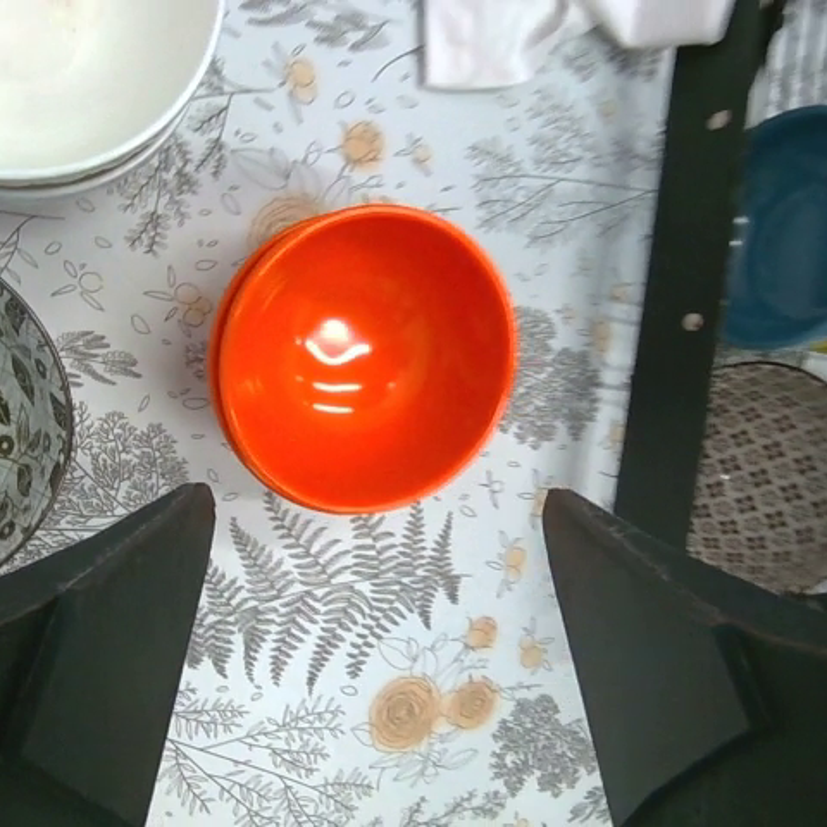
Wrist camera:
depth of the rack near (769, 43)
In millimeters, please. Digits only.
303
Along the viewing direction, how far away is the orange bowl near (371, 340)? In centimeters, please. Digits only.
27.5
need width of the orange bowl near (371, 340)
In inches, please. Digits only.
4.3
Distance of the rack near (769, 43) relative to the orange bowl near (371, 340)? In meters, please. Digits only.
0.229
